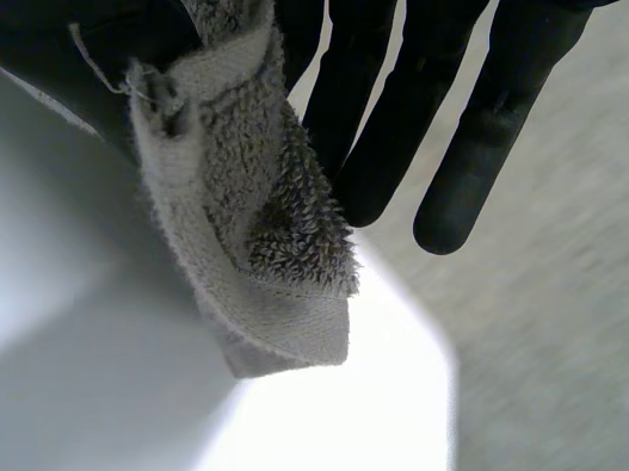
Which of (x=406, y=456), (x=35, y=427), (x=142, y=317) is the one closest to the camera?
(x=35, y=427)

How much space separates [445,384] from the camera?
22.55 inches

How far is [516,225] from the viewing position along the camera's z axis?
585mm

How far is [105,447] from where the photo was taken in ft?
0.76

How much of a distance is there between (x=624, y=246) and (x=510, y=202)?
137mm

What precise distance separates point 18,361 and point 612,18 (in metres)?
0.60

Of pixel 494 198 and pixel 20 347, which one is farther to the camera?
pixel 494 198

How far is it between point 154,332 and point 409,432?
0.28 m

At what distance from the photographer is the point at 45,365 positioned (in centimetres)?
23.3

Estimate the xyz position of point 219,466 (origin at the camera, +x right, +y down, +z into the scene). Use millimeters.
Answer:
(-56, 136, 271)

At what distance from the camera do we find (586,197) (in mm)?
551

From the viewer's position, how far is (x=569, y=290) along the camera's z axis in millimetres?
590

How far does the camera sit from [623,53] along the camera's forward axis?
496mm

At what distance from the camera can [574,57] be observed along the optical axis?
1.670 feet

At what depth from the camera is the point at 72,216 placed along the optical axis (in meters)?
0.30

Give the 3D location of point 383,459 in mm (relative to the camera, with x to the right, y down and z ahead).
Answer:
(58, 187, 390)

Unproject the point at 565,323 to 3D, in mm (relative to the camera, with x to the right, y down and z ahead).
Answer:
(320, 113, 606)

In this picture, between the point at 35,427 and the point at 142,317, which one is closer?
the point at 35,427

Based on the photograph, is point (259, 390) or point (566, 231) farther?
point (566, 231)

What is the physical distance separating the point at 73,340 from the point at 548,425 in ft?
2.12

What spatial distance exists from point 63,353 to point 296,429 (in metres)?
0.17

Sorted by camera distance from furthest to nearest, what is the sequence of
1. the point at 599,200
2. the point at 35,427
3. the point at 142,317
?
the point at 599,200, the point at 142,317, the point at 35,427

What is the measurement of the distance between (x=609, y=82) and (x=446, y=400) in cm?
39.1
